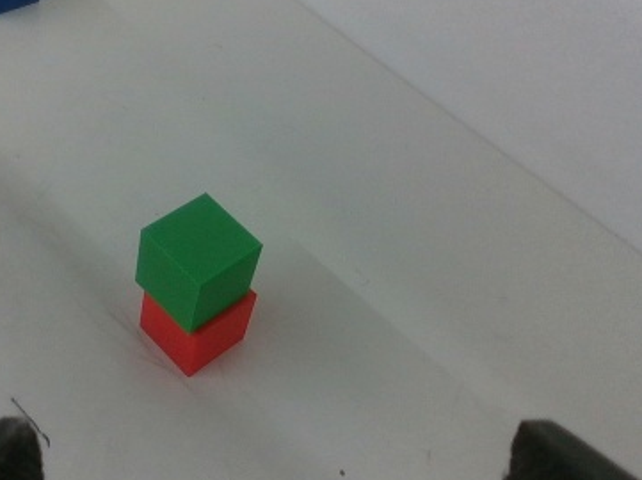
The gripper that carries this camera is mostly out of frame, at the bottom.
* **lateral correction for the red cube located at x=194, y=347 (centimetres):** left by 3
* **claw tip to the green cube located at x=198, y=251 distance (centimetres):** 33
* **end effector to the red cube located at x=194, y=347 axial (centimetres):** 34
